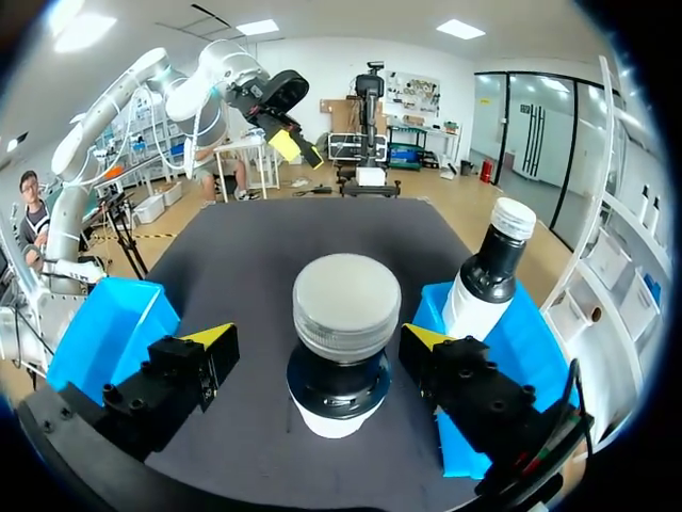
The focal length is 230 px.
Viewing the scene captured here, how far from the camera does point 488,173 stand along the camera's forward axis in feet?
10.323

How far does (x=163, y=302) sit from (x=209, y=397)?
0.252m

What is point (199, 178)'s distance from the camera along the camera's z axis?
1848 mm

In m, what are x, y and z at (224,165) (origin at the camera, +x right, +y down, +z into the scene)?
(-1.178, -0.945, 2.252)

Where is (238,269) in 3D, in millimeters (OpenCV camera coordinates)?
(-161, 37, 383)

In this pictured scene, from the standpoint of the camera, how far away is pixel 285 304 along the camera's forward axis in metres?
0.322

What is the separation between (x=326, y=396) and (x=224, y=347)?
0.055 meters

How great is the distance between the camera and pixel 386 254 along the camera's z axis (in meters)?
0.420

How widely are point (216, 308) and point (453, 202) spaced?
283.3 cm

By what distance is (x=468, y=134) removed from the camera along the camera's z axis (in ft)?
11.698

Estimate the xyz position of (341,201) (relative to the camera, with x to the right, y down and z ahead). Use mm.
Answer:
(37, -132, 612)

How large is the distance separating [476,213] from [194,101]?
277.7 centimetres

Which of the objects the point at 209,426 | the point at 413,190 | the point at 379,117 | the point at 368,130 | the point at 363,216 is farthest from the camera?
the point at 379,117

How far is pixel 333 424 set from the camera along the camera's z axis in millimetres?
108

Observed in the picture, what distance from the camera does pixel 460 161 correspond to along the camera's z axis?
3590mm

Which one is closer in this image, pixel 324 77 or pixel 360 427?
pixel 360 427

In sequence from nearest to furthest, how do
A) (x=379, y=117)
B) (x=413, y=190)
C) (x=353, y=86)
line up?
(x=413, y=190)
(x=379, y=117)
(x=353, y=86)

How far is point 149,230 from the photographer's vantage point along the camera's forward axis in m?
2.054

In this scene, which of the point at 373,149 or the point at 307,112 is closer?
the point at 373,149

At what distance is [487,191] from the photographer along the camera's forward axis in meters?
2.851

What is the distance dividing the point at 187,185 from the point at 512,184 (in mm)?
5594

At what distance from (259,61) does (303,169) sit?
2360mm

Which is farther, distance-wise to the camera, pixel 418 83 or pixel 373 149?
pixel 418 83
